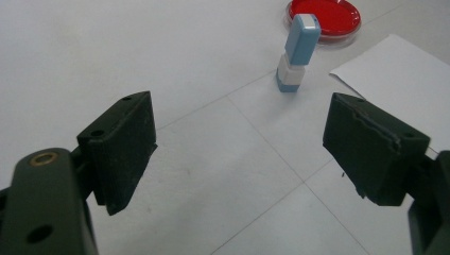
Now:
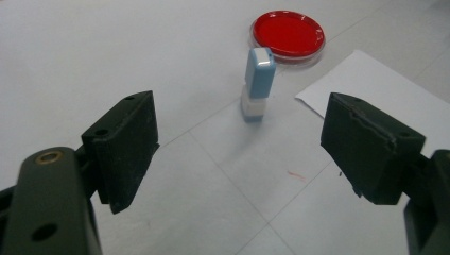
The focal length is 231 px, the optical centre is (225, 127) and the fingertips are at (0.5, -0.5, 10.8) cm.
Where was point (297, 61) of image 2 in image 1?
[332, 40]
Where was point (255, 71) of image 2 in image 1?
[300, 34]
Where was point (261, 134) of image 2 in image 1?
[296, 103]
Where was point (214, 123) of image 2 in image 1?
[251, 91]
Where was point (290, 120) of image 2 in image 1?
[324, 93]
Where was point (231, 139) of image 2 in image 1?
[267, 106]
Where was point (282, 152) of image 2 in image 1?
[317, 120]
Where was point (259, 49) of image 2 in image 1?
[304, 15]
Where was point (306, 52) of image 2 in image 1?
[341, 32]
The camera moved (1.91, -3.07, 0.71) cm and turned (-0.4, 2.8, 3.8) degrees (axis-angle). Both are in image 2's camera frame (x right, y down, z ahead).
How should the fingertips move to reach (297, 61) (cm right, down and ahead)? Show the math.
In image 1: (332, 40)
Lens distortion: small
With the camera's turn undone = (332, 40) rotated by (0.4, -2.8, -3.8) degrees = (313, 34)
Parallax in y = 34 − 61 = -27 px
Pixels from centre = 34 − 127 = -93 px
Depth = (focal length × move down − pixels from centre × move ahead) / parallax = (231 × (-3.07) − (-93) × 0.71) / (-27) = (-709.17 − (-66.03)) / (-27) = -643.14 / (-27) = 23.8 cm
Right of the camera = (x − centre x) × depth / focal length = (297 − 225) × 23.8 / 231 = 7.4 cm
Down from the camera = (y − centre y) × depth / focal length = (61 − 127) × 23.8 / 231 = -6.8 cm
From the fingertips = (right, down, depth) − fingertips = (7.4, -6.8, 23.8) − (0.5, -0.5, 10.8) = (6.9, -6.3, 13.0) cm
Between the fingers? no
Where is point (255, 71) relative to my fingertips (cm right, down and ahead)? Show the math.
In image 1: (300, 34)
Lens distortion: small
With the camera's turn undone = (300, 34) rotated by (0.4, -2.8, -3.8) degrees = (282, 29)
Parallax in y = 29 − 71 = -42 px
Pixels from centre = 29 − 127 = -98 px
Depth = (focal length × move down − pixels from centre × move ahead) / parallax = (231 × (-3.07) − (-98) × 0.71) / (-42) = (-709.17 − (-69.58)) / (-42) = -639.59 / (-42) = 15.2 cm
Right of the camera = (x − centre x) × depth / focal length = (255 − 225) × 15.2 / 231 = 2.0 cm
Down from the camera = (y − centre y) × depth / focal length = (71 − 127) × 15.2 / 231 = -3.7 cm
From the fingertips = (right, down, depth) − fingertips = (2.0, -3.7, 15.2) − (0.5, -0.5, 10.8) = (1.5, -3.2, 4.4) cm
Between the fingers? no
